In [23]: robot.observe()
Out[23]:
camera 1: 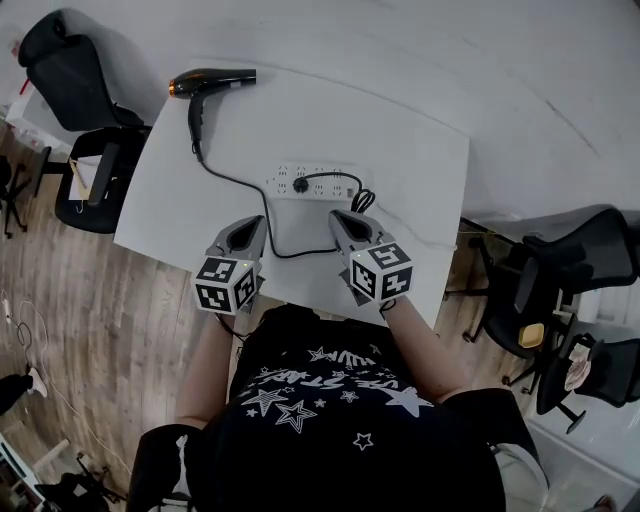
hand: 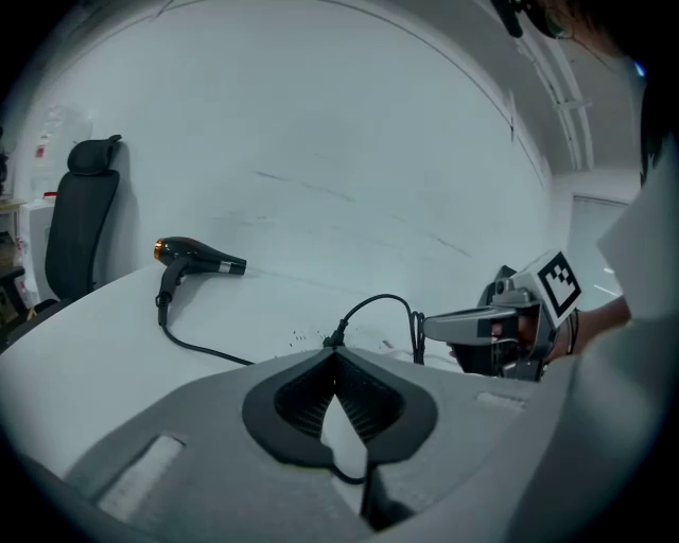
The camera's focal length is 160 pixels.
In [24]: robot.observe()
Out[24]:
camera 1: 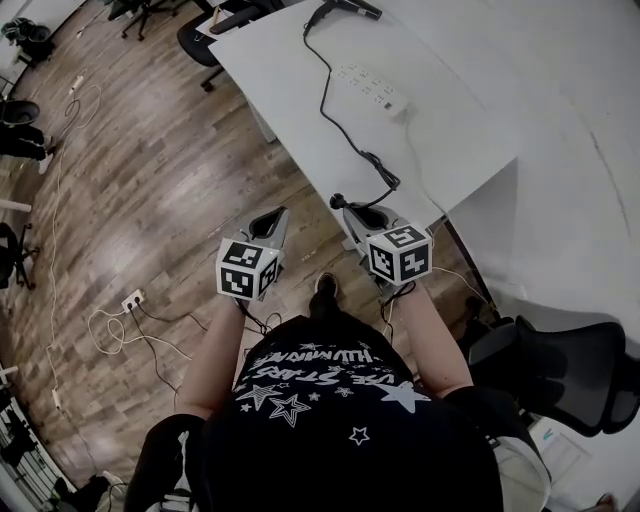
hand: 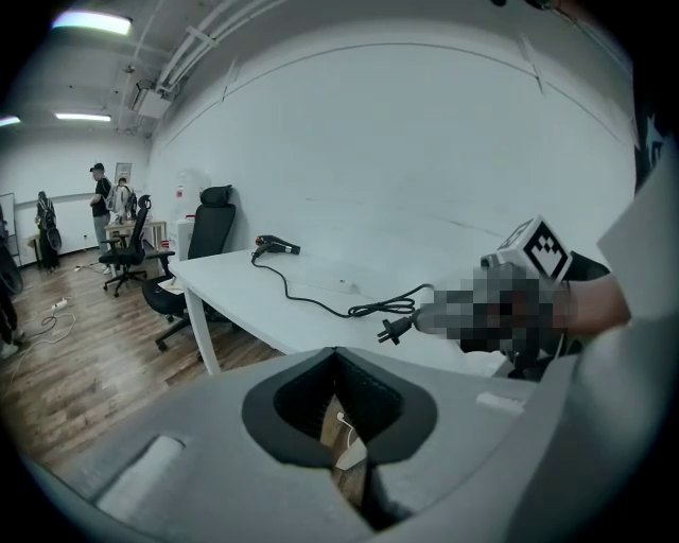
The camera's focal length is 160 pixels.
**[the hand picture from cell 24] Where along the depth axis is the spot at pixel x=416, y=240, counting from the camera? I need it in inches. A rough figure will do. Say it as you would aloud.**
Twenty-seven inches.

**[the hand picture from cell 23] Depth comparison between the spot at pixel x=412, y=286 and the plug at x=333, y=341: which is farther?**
The spot at pixel x=412, y=286.

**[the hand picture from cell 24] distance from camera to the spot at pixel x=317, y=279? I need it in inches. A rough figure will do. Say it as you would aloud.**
Twenty-one inches.

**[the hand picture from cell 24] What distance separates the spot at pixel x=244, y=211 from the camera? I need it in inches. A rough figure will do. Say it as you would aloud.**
Forty-one inches.

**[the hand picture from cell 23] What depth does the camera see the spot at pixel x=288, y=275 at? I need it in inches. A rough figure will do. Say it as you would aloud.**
Twenty-one inches.

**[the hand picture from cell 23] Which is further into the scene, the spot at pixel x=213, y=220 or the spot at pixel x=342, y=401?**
The spot at pixel x=213, y=220.

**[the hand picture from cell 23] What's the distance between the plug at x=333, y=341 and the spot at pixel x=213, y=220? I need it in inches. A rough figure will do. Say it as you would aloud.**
Twenty inches.

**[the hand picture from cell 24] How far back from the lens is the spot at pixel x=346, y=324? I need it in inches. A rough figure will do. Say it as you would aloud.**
Thirteen inches.

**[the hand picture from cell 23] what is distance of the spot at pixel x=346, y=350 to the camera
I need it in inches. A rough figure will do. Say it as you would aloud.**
Four inches.

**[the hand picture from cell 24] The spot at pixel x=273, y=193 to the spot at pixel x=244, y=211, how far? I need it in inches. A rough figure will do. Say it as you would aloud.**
Twelve inches.

